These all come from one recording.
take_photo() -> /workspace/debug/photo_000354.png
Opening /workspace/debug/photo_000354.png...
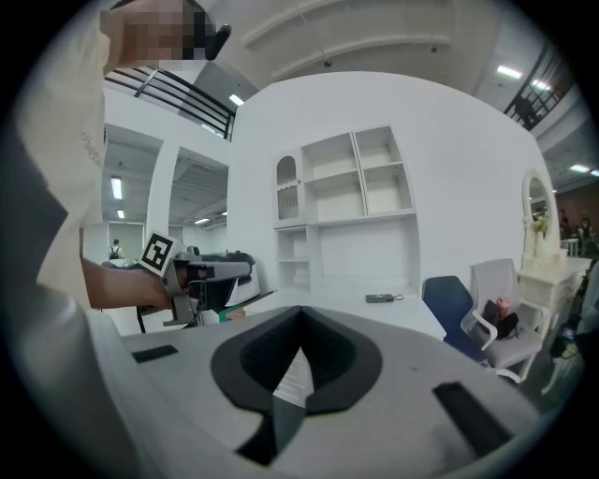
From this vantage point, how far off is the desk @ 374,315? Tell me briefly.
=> 23.6 inches from the camera.
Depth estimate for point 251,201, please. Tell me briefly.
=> About 63.1 inches from the camera.
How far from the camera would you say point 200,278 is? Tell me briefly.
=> Depth: 7.7 inches.
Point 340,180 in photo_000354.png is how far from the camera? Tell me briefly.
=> Around 38.9 inches.
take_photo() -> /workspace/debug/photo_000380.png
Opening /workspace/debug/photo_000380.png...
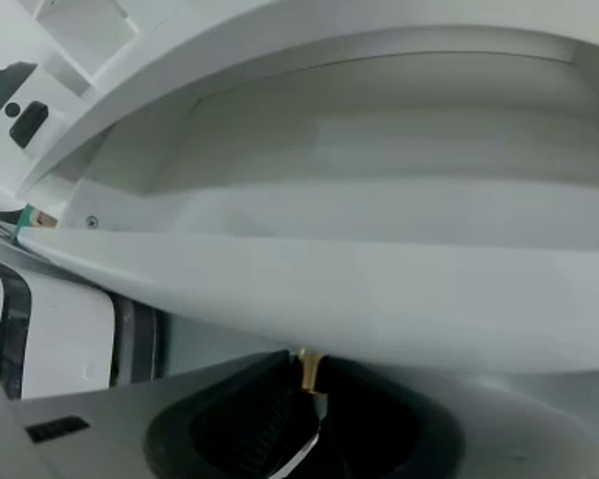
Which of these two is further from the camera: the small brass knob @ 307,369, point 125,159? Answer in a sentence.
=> I think point 125,159.
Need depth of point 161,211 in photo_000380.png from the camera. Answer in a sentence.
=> It's about 9.1 inches away.
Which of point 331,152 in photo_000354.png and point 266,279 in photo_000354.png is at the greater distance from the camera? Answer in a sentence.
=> It would be point 266,279 in photo_000354.png.
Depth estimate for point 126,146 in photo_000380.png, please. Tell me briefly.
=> Somewhere near 8.8 inches.
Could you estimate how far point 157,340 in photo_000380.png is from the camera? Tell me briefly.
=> Close to 35.3 inches.
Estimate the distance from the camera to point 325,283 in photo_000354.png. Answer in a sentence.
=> Point 325,283 in photo_000354.png sits about 45.6 inches away.
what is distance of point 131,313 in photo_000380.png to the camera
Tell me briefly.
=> 32.9 inches.
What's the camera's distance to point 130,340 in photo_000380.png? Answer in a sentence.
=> That's 31.4 inches.
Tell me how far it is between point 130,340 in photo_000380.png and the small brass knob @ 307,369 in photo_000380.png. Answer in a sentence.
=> It's about 41.2 inches.
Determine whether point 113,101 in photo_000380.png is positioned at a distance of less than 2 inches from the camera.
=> No
